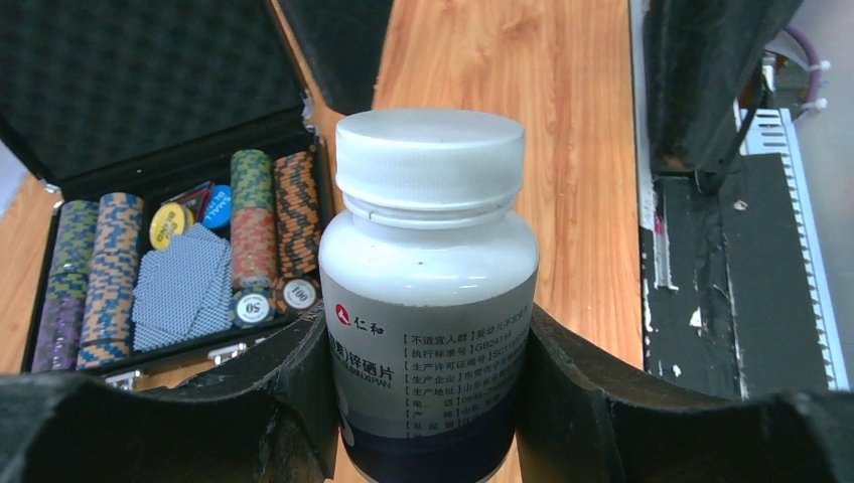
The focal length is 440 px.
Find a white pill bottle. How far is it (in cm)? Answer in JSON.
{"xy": [431, 252], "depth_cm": 8.1}
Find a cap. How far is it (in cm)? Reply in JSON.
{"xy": [431, 160], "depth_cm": 7.4}
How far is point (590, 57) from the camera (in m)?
0.450
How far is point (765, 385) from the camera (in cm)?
30.5
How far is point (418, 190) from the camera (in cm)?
7.6
